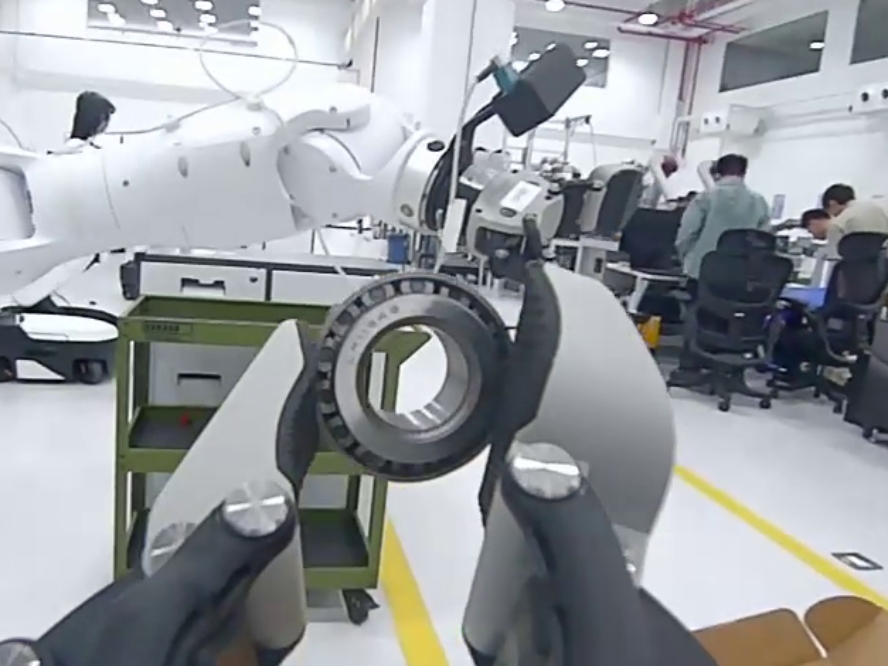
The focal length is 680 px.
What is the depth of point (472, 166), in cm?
51.1
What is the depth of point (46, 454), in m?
2.498
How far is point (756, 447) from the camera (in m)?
3.208
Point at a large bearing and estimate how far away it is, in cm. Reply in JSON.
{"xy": [415, 298], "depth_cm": 12.2}
